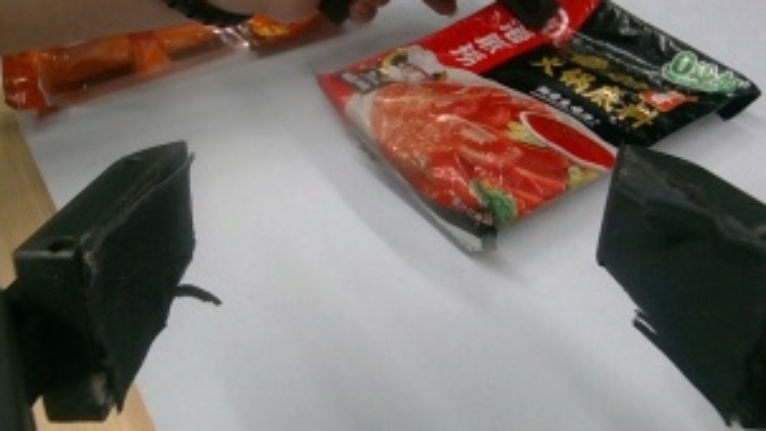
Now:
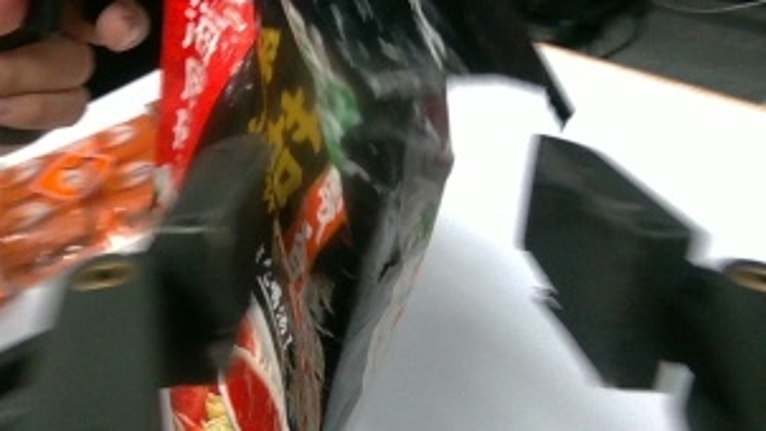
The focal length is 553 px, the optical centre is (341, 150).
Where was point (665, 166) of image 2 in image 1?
[731, 51]
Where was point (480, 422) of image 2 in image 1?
[523, 243]
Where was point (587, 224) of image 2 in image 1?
on the gripper
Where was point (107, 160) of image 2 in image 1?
hidden
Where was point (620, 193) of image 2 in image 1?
on the gripper
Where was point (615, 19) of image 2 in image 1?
out of view
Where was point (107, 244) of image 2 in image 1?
[151, 75]
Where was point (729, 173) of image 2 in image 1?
out of view
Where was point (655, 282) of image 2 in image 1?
on the gripper
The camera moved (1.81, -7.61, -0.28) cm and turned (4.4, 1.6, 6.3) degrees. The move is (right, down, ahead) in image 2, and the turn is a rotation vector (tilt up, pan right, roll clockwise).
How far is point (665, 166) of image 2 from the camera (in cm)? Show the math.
Same point in image 1: (731, 51)
Lens distortion: small
With the camera's turn undone = (731, 51) rotated by (-4.4, -1.6, -6.3) degrees = (693, 56)
Shift in y = 56 − 166 = -110 px
Pixels from centre = 56 − 150 = -94 px
Depth = (focal length × move down − pixels from centre × move ahead) ÷ shift = (553 × (-7.61) − (-94) × (-0.28)) ÷ (-110) = (-4208.33 − 26.32) ÷ (-110) = -4234.65 ÷ (-110) = 38.5 cm
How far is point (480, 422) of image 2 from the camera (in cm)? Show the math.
Same point in image 1: (523, 243)
Lens distortion: small
With the camera's turn undone = (523, 243) rotated by (-4.4, -1.6, -6.3) degrees = (520, 266)
Shift in y = 266 − 422 = -156 px
Pixels from centre = 266 − 150 = 116 px
Depth = (focal length × move down − pixels from centre × move ahead) ÷ shift = (553 × (-7.61) − 116 × (-0.28)) ÷ (-156) = (-4208.33 − (-32.48)) ÷ (-156) = -4175.85 ÷ (-156) = 26.8 cm
